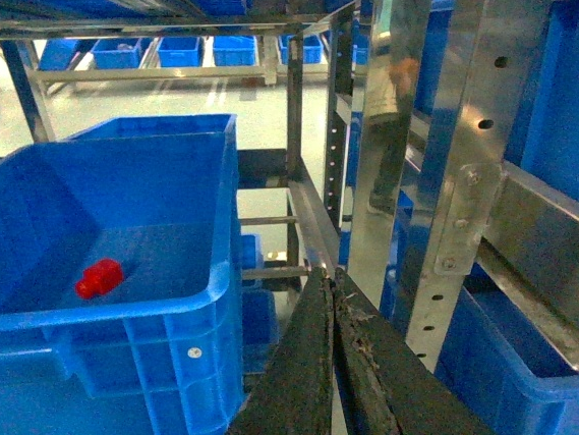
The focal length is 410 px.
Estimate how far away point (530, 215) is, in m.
0.33
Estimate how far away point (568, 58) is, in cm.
30.6
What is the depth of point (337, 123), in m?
1.02
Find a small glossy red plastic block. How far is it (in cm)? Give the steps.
Pixel: (103, 276)
Opposite edges: (90, 267), (107, 292)
Apparent span = √((107 - 90)² + (292 - 267)²) = 30 px
True span ≈ 4.2 cm
Distance from the camera = focal length · true span / apparent span = 410 · 4.2 / 30 = 57.4 cm
